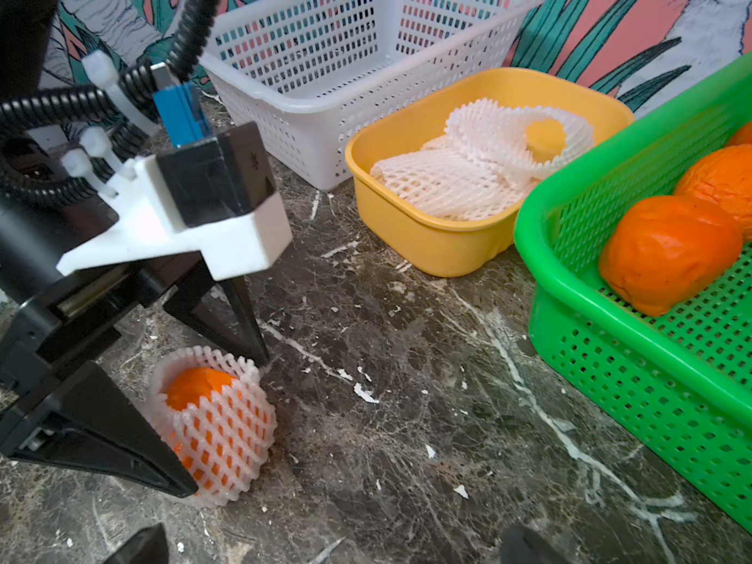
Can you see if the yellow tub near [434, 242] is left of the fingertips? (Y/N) N
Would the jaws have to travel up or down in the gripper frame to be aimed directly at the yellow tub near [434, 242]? up
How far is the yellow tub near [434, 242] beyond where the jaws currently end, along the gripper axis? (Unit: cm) 22.3 cm
